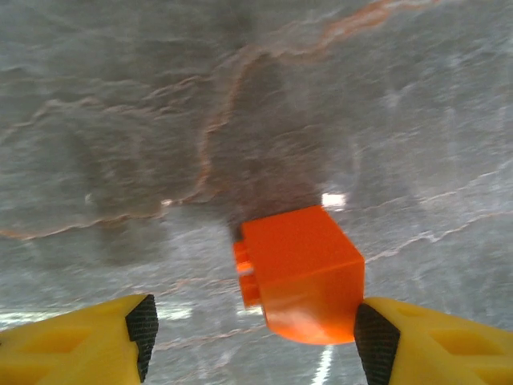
The loose orange brick at (300, 269) — how wide is it in reality? In millimeters, please. Roughly is fine. Reply in plain English.
For the loose orange brick at (300, 269), the width is 35 mm.
What distance is the loose orange brick at (300, 269) from the camera at? In millimeters, please. Roughly is fine. Reply in plain English.
From the viewpoint of this photo, the loose orange brick at (300, 269) is 82 mm away.
